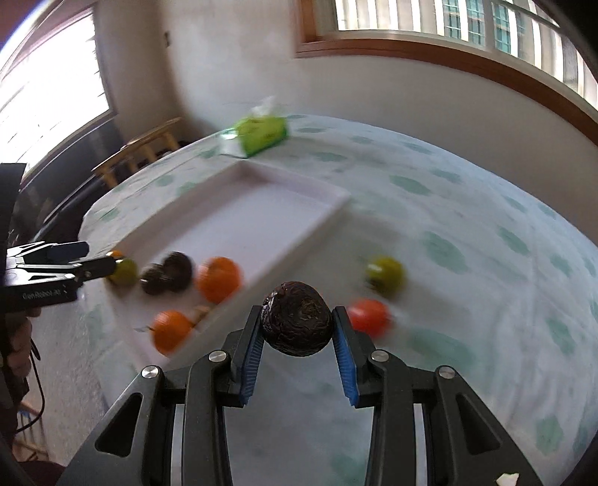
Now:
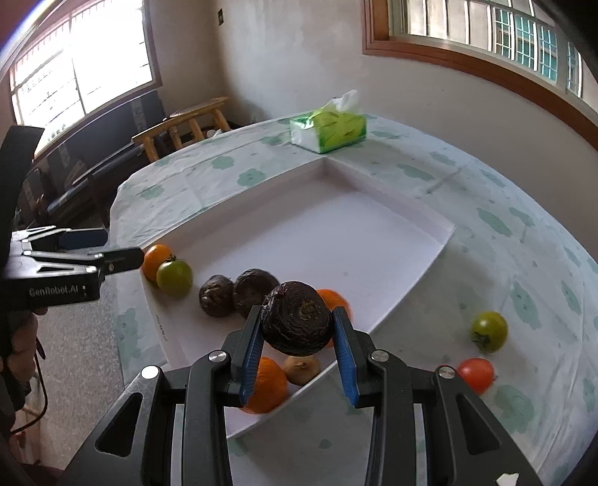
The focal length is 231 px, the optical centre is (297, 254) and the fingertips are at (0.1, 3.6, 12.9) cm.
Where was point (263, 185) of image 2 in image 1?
[190, 192]
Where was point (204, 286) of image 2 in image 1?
[143, 273]
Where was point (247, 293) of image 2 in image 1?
[170, 270]
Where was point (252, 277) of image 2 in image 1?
[172, 258]
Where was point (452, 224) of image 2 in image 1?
[347, 191]
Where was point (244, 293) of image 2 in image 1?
[167, 270]
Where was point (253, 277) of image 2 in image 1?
[173, 258]
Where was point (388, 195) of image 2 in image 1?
[293, 180]
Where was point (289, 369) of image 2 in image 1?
[194, 317]
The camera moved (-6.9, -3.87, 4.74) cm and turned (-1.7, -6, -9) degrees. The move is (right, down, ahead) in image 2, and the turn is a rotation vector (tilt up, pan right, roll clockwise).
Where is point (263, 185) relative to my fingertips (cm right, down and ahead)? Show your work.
Match in image 1: (190, 192)
Lens distortion: too large to triangulate
Estimated depth ~ 27.9 cm
Right of the camera ~ -4.3 cm
Down from the camera ~ -8.6 cm
Offset = (right, down, depth) - fingertips = (-4.3, -8.6, 27.9) - (0.1, 3.6, 12.9) = (-4.4, -12.2, 15.0) cm
If I closed now, would that point be between the fingertips? no
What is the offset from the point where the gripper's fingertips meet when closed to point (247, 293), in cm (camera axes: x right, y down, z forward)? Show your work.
Match in image 1: (170, 270)
Lens distortion: too large to triangulate
Estimated depth ~ 16.9 cm
Right of the camera = (x - centre x) * depth / focal length = (247 - 297) * 16.9 / 231 = -3.7 cm
Down from the camera = (y - centre y) * depth / focal length = (293 - 254) * 16.9 / 231 = 2.9 cm
Offset = (right, down, depth) - fingertips = (-3.7, 2.9, 16.9) - (0.1, 3.6, 12.9) = (-3.8, -0.7, 4.0) cm
If I closed now, would that point be between the fingertips? no
